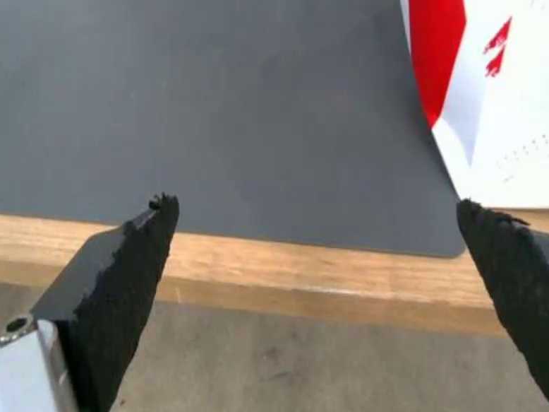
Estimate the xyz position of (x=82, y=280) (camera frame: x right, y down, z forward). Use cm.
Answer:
(-4.4, 1.3, 8.2)

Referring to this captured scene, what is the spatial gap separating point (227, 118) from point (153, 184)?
0.231ft

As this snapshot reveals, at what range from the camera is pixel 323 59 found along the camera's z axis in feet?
1.032

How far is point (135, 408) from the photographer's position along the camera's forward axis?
82.6 cm

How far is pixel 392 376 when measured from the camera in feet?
2.605

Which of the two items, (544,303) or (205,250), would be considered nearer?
(544,303)

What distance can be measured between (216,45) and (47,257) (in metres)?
0.204

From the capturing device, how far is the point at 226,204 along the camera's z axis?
0.225m

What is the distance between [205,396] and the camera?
32.54 inches

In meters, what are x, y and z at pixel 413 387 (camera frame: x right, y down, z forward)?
(0.323, 0.316, 0.775)

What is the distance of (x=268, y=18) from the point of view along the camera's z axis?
36.6 cm

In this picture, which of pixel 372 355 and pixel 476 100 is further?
pixel 372 355

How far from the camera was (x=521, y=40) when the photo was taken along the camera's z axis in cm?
15.6

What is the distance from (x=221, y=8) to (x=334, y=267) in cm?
29.0

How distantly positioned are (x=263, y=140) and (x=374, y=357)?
695 millimetres

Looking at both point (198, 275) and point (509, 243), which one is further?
point (198, 275)

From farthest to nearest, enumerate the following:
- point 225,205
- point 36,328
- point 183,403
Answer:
1. point 183,403
2. point 225,205
3. point 36,328

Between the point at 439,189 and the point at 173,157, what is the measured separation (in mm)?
187

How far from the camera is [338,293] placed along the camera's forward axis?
0.605 ft

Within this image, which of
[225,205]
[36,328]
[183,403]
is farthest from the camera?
[183,403]

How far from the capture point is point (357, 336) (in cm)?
86.3

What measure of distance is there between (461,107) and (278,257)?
0.123 m

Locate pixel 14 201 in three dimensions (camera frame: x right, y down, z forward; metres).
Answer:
(-0.187, -0.003, 0.255)
